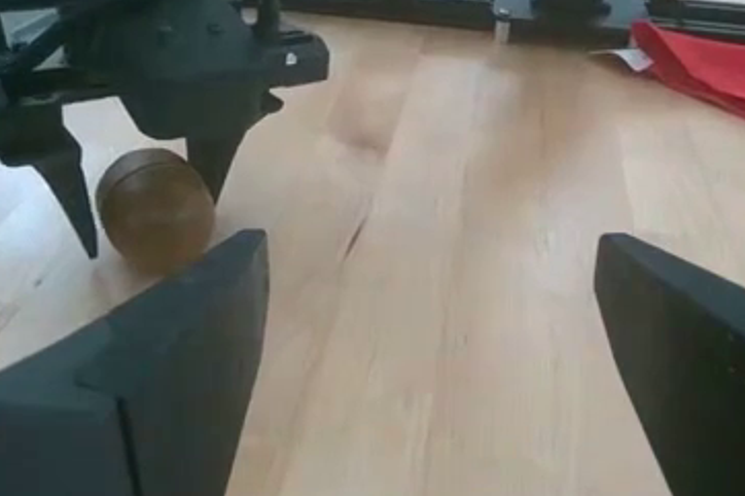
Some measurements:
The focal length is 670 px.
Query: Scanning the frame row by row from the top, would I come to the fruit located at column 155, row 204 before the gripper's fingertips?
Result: yes
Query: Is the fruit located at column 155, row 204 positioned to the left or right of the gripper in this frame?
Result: left
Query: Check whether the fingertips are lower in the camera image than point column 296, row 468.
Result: no
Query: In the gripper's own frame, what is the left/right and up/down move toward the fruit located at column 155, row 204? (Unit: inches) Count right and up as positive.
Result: -4.2, -2.7
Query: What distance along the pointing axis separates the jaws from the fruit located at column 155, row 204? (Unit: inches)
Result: 7.0
